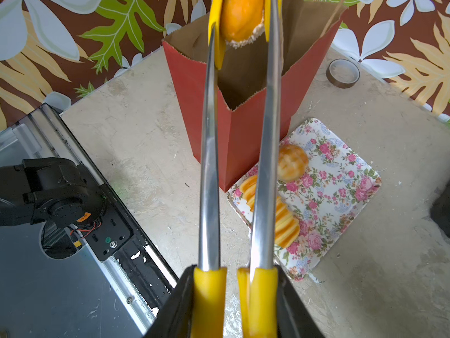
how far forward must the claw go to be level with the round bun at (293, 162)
Around 29.3 centimetres to go.
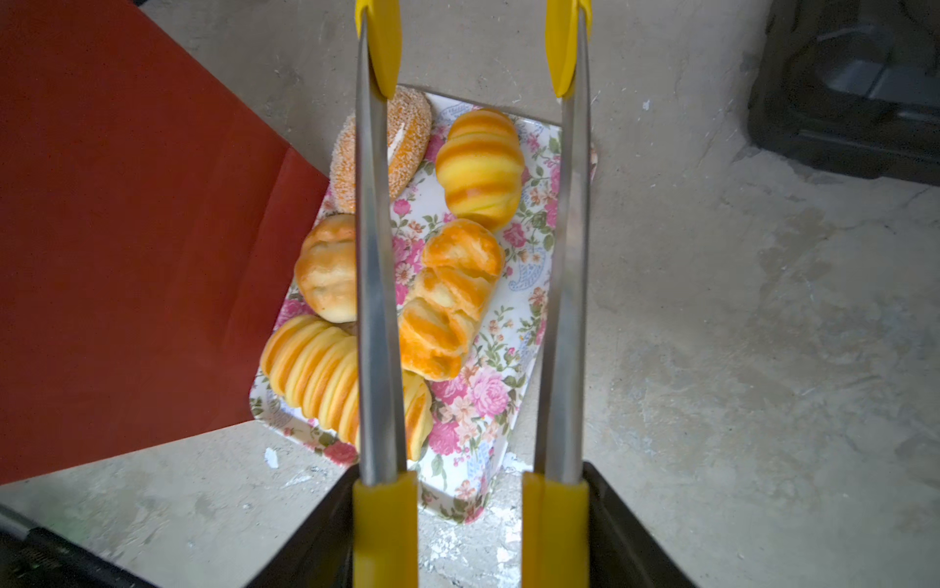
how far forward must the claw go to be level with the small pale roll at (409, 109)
Around 23.5 centimetres to go.
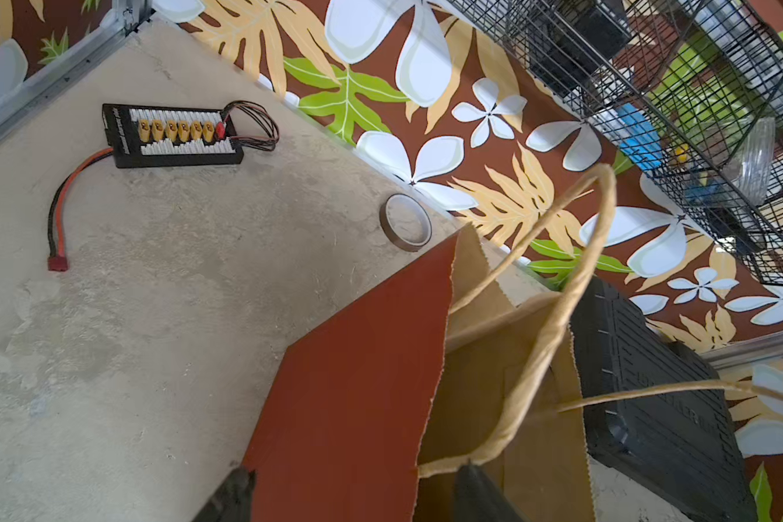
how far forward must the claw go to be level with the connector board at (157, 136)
Around 38.7 centimetres to go.
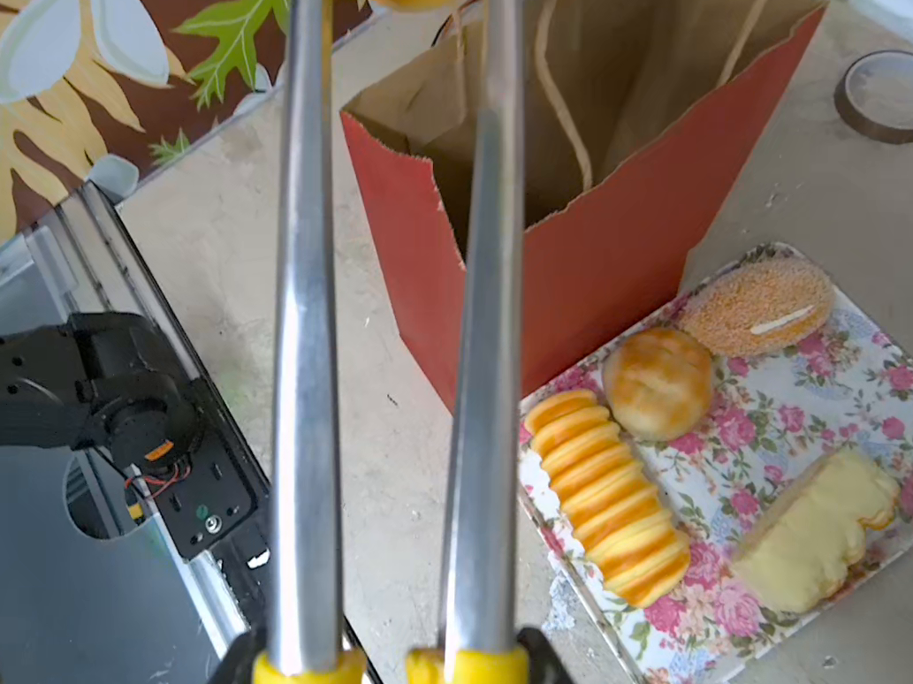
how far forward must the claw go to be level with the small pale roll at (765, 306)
Around 33.5 centimetres to go.
